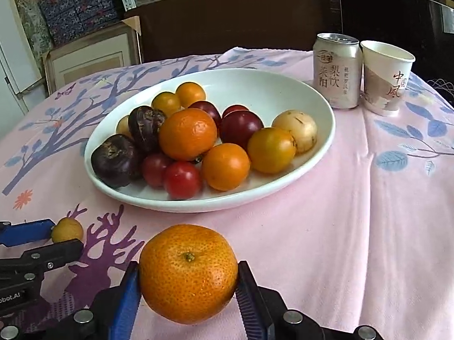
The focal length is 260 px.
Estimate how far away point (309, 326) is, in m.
0.068
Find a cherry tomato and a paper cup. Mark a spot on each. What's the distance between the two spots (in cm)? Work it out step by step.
Cherry tomato: at (182, 176), depth ≈ 18.8 cm
Paper cup: at (387, 69), depth ≈ 19.5 cm
Difference in the image plane ≈ 26.0 cm
Depth difference = 19.5 - 18.8 = 0.7 cm
Distance = sqrt(difference in the image plane^2 + depth difference^2) = sqrt(26.0^2 + 0.7^2) = 26.0 cm
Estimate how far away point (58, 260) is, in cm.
16.8
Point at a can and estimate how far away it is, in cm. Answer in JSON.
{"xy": [338, 57], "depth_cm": 22.2}
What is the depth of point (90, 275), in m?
0.185
